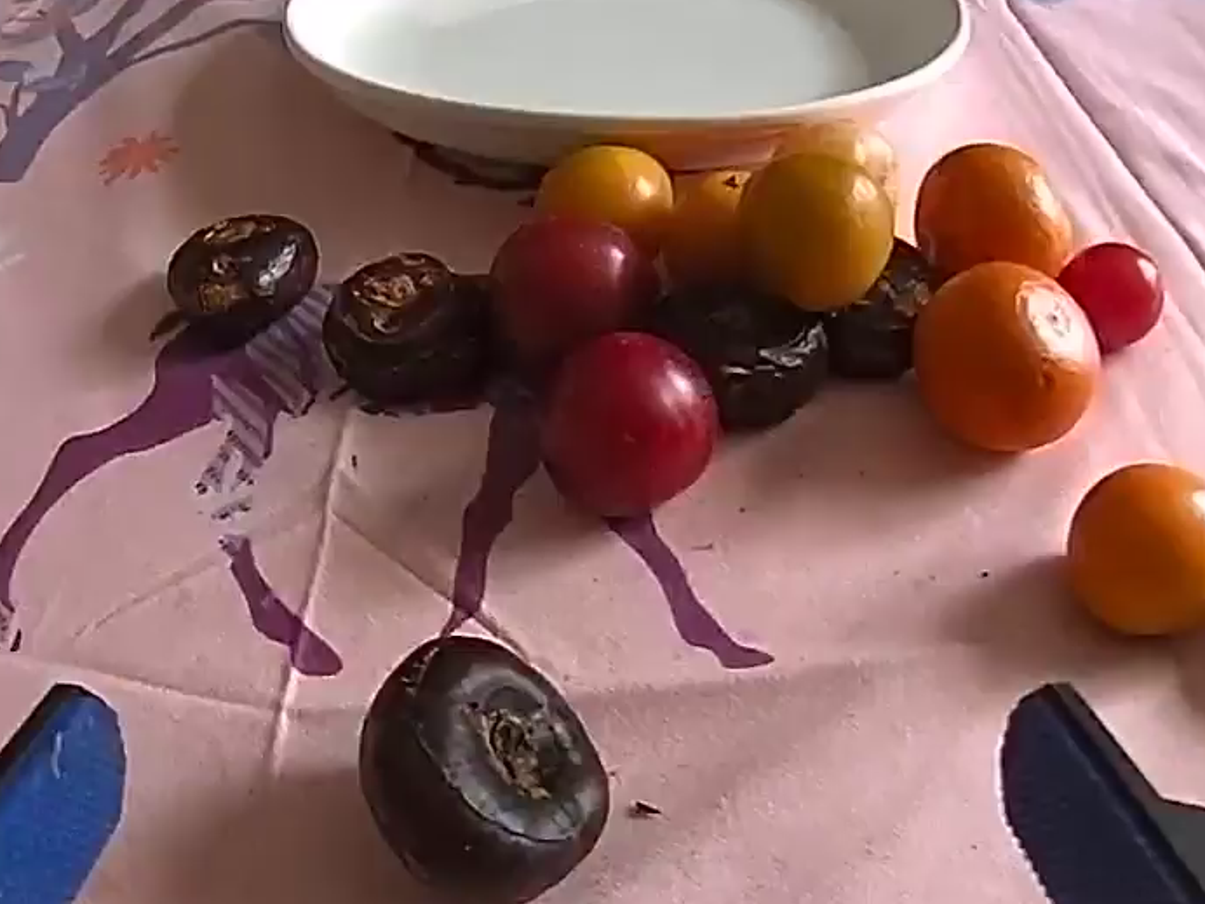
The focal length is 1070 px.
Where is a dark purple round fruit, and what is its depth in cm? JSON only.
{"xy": [239, 270], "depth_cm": 27.7}
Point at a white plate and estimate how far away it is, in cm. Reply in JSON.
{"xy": [693, 26], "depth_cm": 41.6}
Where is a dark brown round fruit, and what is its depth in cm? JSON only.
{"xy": [481, 774], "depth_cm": 15.8}
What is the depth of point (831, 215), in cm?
23.3
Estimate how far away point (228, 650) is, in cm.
20.9
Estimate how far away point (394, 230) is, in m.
0.322
